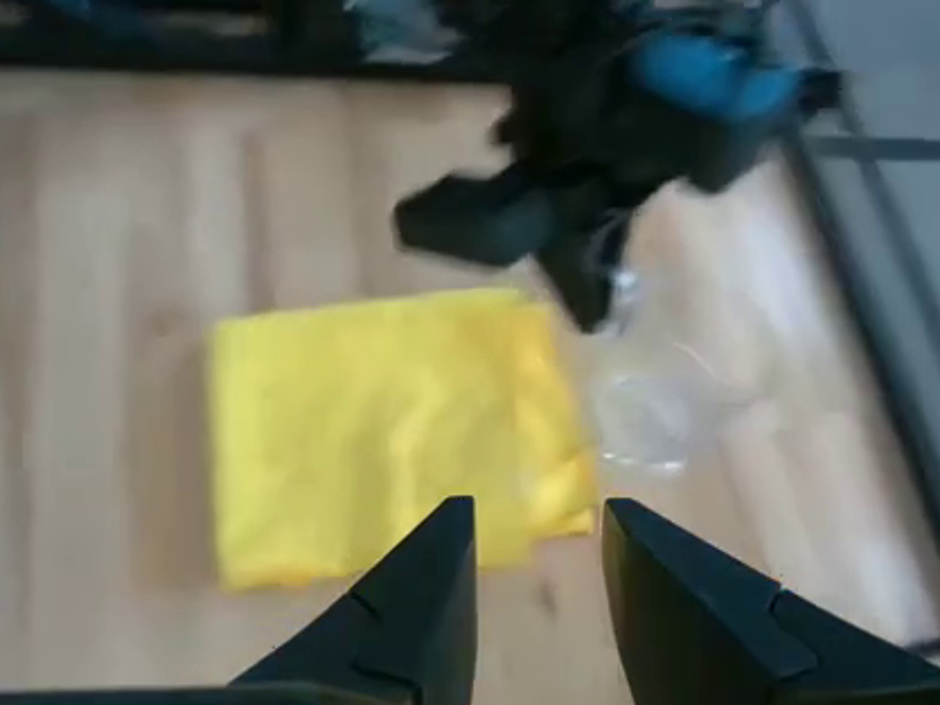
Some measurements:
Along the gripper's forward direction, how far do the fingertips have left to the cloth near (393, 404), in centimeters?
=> 29.8 centimeters.
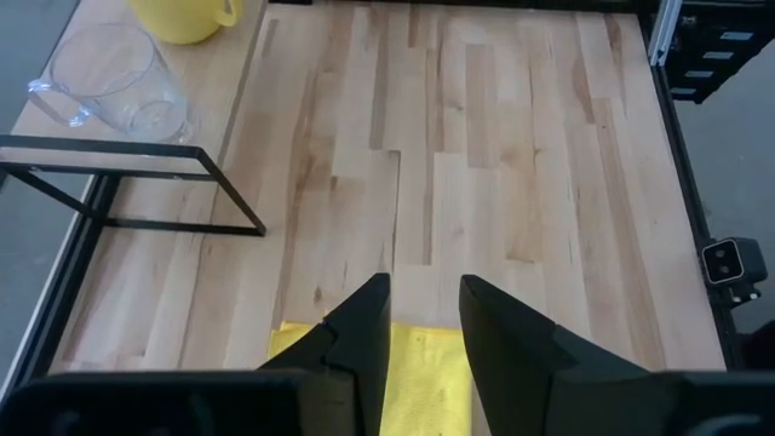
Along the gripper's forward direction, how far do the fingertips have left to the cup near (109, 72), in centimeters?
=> 24.1 centimeters.
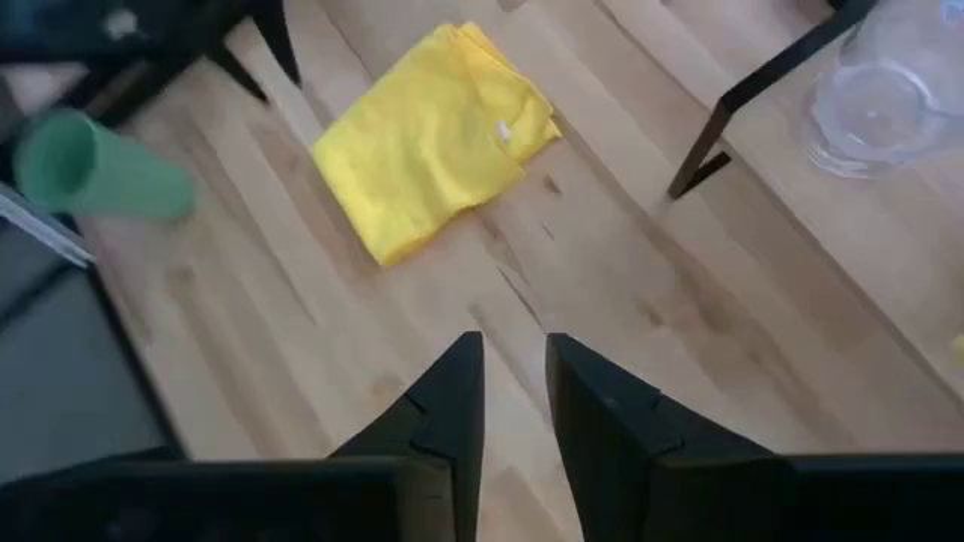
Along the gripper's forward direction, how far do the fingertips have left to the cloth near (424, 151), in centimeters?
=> 37.7 centimeters.
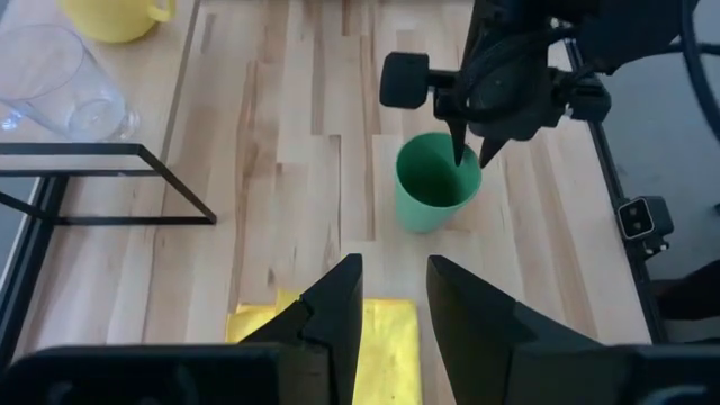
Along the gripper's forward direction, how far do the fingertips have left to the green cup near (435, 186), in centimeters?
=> 33.6 centimeters.
